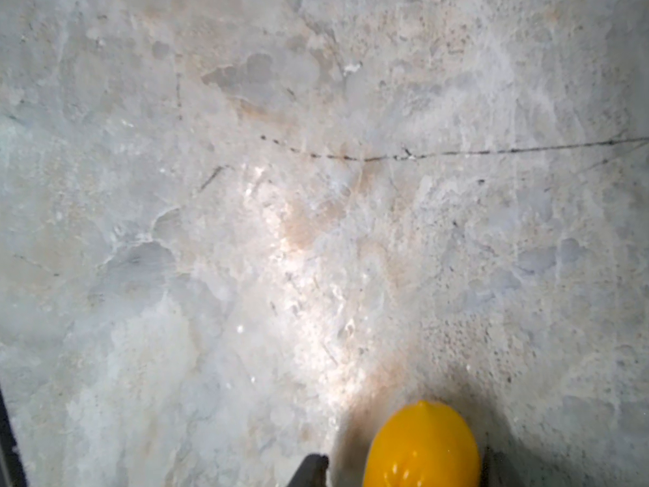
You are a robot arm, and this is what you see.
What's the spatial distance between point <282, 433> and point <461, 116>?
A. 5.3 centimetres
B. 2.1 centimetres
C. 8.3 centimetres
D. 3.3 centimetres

C

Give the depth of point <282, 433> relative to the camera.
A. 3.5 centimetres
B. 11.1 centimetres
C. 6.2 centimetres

B

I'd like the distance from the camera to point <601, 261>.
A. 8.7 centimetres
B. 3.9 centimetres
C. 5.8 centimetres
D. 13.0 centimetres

A

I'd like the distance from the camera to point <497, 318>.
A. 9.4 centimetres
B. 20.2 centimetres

A

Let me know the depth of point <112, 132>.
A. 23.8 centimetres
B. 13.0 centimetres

B

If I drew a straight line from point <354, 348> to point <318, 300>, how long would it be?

1.4 centimetres

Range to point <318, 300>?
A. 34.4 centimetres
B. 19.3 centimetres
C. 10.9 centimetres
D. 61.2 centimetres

C

